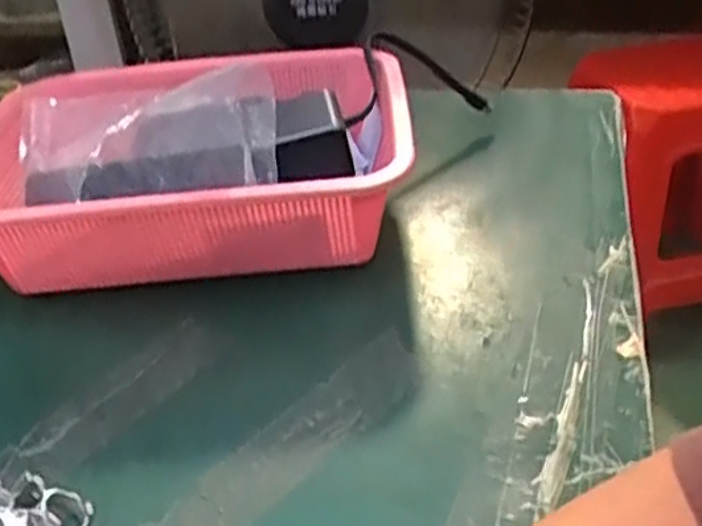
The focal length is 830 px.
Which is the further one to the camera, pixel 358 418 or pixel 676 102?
pixel 676 102

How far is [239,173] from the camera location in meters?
0.514

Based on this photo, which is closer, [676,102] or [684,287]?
[676,102]

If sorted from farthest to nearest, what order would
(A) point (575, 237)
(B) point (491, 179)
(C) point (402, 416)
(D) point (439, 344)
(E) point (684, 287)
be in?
(E) point (684, 287)
(B) point (491, 179)
(A) point (575, 237)
(D) point (439, 344)
(C) point (402, 416)

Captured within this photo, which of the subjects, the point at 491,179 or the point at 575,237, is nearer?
the point at 575,237

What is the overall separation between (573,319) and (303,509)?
8.06 inches

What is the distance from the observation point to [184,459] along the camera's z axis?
422 mm

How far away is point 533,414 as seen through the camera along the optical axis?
0.428 meters

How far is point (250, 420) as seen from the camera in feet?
1.456

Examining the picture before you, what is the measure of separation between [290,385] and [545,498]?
0.510 ft

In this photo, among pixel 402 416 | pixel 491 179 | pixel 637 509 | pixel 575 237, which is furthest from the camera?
pixel 491 179

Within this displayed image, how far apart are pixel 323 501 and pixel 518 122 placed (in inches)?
15.17

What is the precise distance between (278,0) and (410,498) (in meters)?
0.478

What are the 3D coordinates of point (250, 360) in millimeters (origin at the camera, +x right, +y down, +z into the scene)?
(-58, 57, 486)

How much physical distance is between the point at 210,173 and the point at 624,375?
0.268 meters

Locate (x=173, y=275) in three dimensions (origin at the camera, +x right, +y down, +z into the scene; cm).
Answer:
(-11.3, 0.8, 53.1)

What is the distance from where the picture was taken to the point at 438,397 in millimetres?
441

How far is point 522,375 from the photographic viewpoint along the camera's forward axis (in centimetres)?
45.0

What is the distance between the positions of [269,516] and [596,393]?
18.2 centimetres

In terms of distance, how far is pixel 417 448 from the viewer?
414mm

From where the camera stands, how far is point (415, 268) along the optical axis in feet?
1.772

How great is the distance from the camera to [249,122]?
546mm

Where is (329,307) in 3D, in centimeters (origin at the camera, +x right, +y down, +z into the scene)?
(-1.3, 2.7, 51.7)
